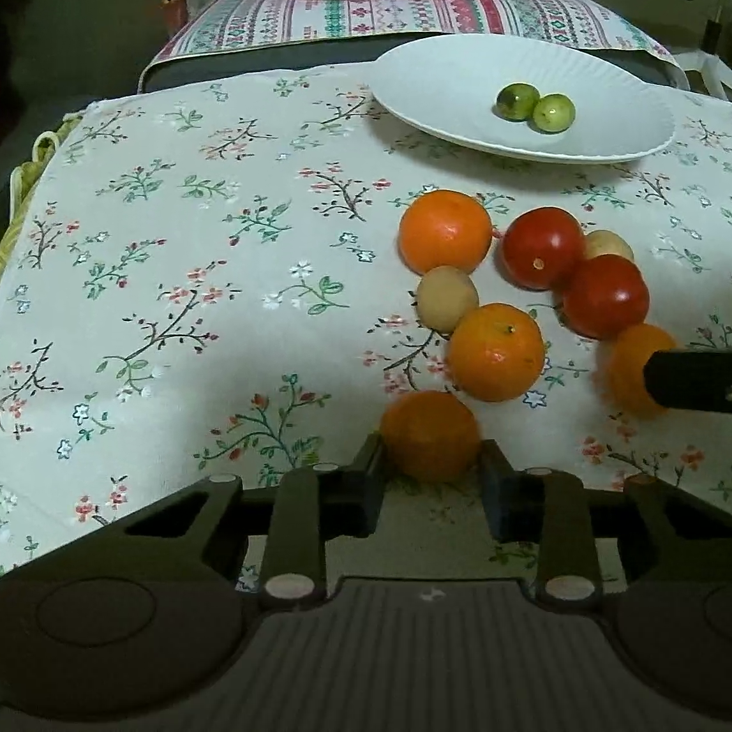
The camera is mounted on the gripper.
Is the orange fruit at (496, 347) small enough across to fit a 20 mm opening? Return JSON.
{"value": false}

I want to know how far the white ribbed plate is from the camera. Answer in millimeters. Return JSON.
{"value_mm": 323}

